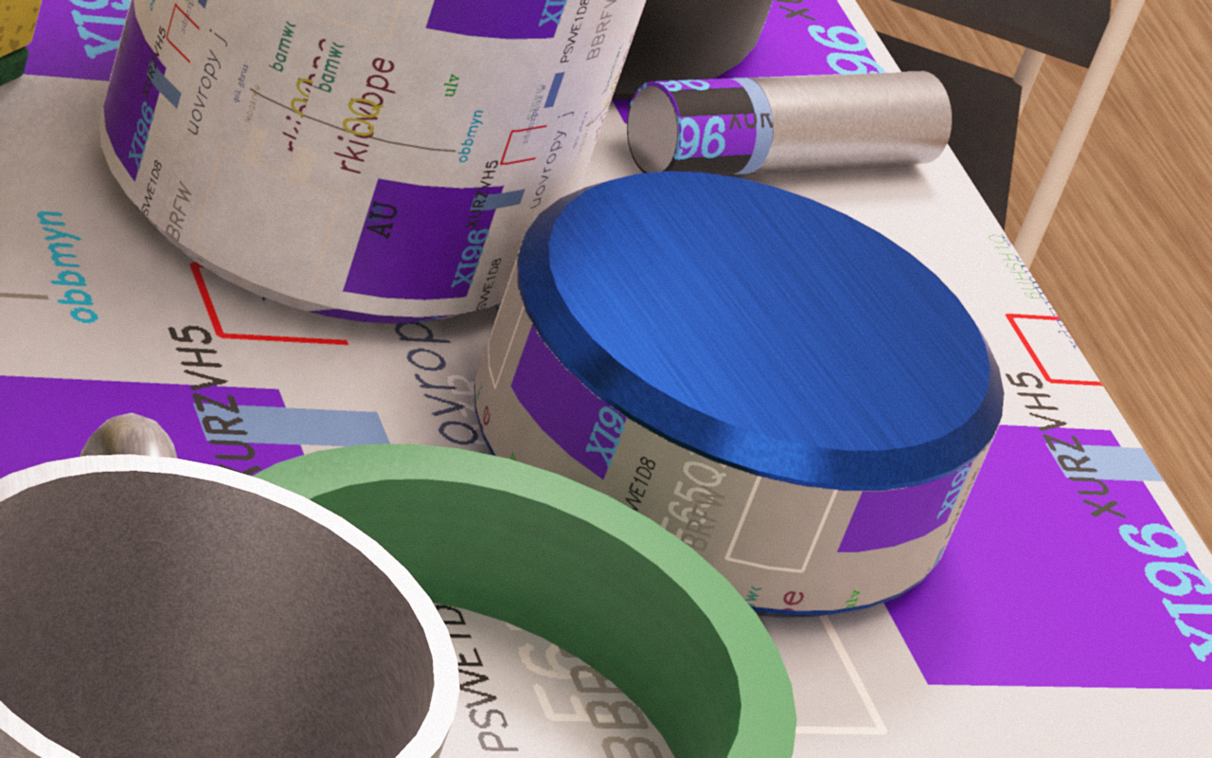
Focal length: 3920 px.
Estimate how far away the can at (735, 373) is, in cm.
64.8
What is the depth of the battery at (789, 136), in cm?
75.1
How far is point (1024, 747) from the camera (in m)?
0.632
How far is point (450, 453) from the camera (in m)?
0.608
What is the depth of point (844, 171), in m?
0.766
